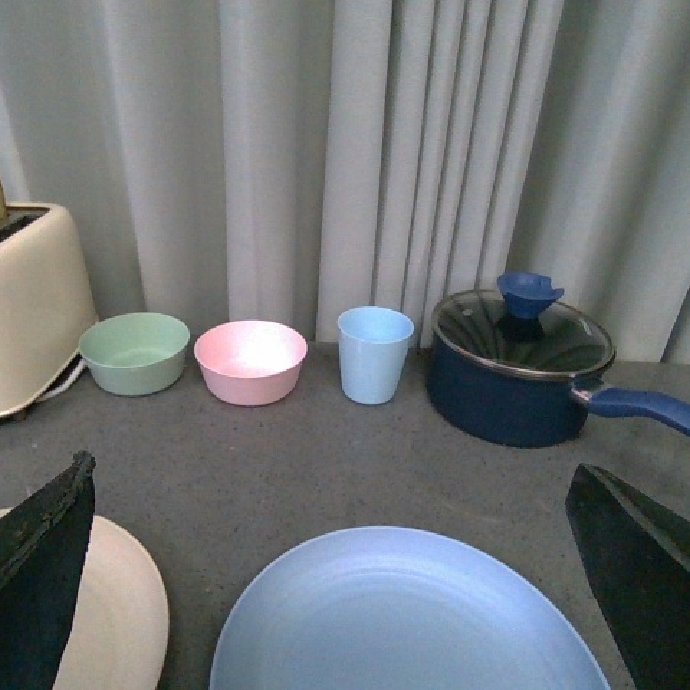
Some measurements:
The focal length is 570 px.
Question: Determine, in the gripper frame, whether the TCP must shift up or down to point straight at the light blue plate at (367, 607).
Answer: down

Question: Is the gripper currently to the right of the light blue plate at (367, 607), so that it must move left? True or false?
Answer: false

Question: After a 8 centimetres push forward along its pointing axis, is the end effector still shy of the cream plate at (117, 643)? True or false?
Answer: true

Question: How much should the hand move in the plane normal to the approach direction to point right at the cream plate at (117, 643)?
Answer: 10.8 centimetres to the left / 25.9 centimetres down

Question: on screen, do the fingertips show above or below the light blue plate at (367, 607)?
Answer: above

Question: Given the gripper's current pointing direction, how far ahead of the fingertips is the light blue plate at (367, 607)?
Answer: 16.8 centimetres

